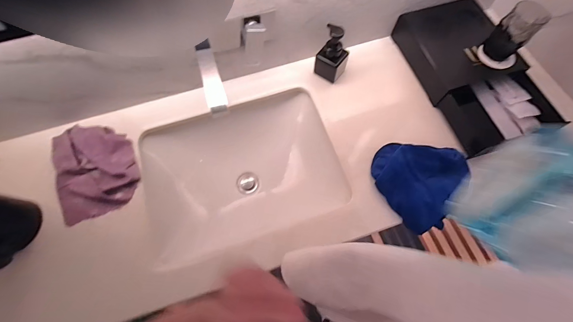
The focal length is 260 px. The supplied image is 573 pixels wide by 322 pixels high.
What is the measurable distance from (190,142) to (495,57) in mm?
835

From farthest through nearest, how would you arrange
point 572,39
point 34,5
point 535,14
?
point 572,39
point 535,14
point 34,5

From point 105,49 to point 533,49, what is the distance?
3.708ft

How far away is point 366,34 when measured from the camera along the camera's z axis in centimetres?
74.8

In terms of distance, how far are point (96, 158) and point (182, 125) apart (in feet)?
0.74

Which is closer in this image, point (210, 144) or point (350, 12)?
point (350, 12)

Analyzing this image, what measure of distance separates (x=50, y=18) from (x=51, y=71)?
201mm

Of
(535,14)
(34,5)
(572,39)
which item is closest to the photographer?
(34,5)

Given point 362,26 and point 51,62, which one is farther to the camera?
point 362,26

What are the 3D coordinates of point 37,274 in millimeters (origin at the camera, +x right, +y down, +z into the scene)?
(-555, 254, 579)

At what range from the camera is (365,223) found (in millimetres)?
565

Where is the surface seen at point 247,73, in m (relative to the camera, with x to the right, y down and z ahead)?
(-0.106, -0.239, 0.707)

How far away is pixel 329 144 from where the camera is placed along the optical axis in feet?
2.17

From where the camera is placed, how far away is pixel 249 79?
71.6 cm

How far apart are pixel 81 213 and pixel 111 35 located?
44.0 cm

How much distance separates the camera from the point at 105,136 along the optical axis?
65.0cm

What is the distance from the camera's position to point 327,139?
2.189 feet

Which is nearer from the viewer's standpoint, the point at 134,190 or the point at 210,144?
the point at 134,190

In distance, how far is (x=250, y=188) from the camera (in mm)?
773

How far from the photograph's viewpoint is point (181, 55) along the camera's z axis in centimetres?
91.9

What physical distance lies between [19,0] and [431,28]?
85.0cm

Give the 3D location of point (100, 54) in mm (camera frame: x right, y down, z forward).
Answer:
(-451, -259, 630)

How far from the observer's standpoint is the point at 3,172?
2.109 feet
